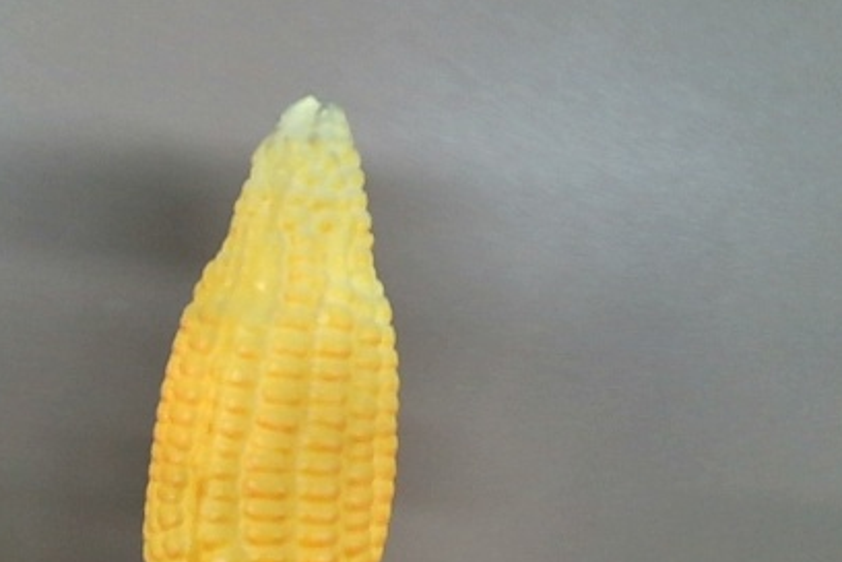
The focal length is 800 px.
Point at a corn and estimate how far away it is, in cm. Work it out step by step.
Pixel: (273, 445)
Opposite edges: (154, 445), (392, 473)
Apparent size = √((392 − 154)² + (473 − 445)²) = 240 px
Physical size ≈ 4.1 cm
Distance from the camera = focal length × physical size / apparent size = 800 × 4.1 / 240 = 13.7 cm
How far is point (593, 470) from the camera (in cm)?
26.0
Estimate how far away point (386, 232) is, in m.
0.255
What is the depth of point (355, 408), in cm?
13.2
